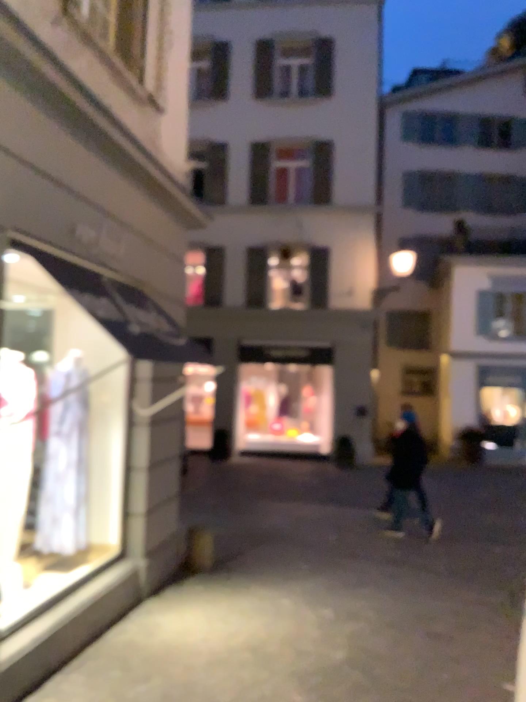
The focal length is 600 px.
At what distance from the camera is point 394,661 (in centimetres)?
423

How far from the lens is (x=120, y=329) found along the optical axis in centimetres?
370

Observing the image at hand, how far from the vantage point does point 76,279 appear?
12.4ft

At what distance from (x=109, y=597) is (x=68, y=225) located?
288 centimetres

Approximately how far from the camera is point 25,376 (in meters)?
4.32

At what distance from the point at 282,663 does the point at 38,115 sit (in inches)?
153

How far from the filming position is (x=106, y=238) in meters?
4.46

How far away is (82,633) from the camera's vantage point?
418 centimetres

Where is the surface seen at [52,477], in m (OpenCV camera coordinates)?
(-1.70, 1.08, 4.82)

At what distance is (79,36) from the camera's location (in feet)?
13.6

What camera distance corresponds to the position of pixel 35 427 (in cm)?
465

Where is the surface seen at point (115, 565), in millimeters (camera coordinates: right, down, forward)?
(-1219, 1837, 4949)

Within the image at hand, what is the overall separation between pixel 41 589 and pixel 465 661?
3.09 meters

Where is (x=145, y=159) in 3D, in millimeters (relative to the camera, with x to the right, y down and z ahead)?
(-970, -1530, 4953)

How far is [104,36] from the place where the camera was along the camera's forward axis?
14.8 feet
